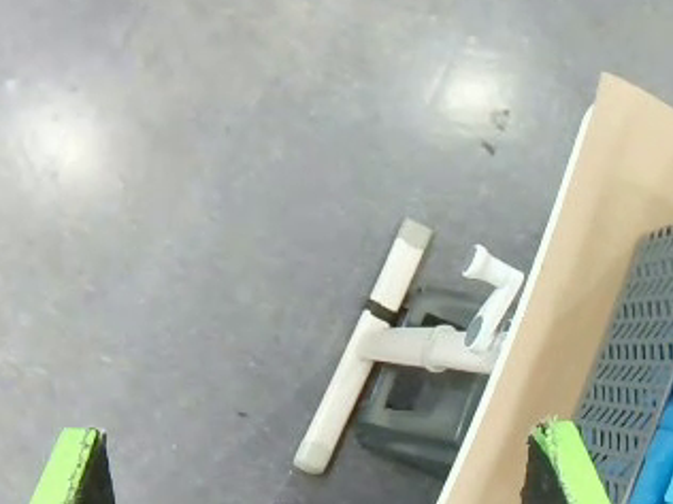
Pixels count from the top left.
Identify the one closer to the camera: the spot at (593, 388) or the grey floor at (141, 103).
the spot at (593, 388)
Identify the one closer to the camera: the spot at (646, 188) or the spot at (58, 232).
the spot at (646, 188)
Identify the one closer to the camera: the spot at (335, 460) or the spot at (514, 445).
the spot at (514, 445)
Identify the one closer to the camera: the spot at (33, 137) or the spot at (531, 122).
the spot at (33, 137)
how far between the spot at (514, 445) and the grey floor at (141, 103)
1.05 m
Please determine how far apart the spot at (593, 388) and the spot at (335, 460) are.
0.91 m
